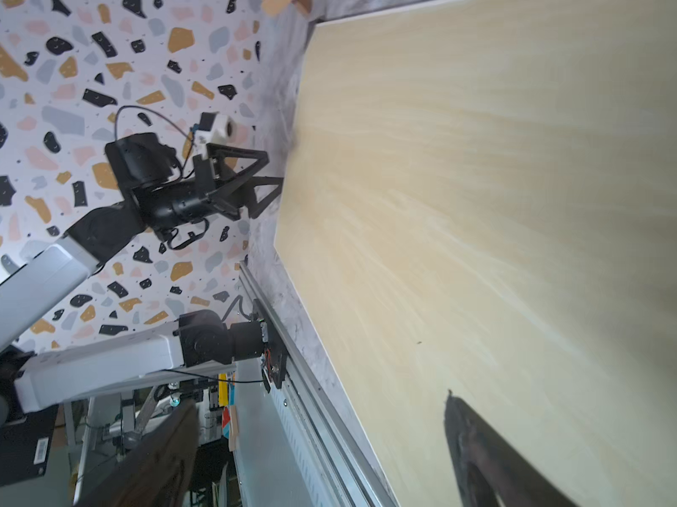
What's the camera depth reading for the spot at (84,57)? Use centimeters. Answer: 53.9 centimetres
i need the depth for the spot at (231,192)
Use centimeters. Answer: 36.4 centimetres
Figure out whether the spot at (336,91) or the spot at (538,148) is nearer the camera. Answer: the spot at (538,148)
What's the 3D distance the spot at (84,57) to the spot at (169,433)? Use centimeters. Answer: 77.7 centimetres
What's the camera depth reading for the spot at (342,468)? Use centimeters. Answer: 29.8 centimetres
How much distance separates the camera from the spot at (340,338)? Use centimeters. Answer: 30.0 centimetres
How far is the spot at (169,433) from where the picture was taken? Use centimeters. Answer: 7.5 centimetres
